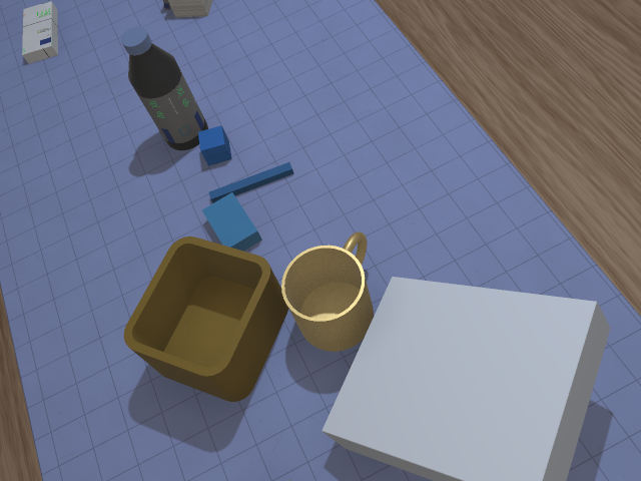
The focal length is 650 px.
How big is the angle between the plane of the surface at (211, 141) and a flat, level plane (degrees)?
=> 1
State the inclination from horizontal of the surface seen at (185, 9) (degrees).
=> 90
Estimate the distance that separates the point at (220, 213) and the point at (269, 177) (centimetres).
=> 7.6
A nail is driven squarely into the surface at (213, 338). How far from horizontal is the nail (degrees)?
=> 90
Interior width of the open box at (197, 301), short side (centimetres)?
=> 9.9
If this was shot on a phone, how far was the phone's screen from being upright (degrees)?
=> 58
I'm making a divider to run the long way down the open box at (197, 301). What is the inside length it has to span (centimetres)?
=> 11.2
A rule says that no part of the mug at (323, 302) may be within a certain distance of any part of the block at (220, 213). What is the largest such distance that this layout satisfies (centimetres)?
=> 9.0
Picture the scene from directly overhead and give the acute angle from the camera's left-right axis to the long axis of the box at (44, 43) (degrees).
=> 77
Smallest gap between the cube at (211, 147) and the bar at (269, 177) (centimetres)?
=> 4.4
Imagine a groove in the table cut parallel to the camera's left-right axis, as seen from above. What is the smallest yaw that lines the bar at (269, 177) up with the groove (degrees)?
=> 18
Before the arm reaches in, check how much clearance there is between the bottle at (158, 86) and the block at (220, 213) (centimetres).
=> 11.0
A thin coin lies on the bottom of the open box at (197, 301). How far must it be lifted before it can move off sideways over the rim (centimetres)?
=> 7.4
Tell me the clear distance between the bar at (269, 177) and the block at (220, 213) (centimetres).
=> 1.0
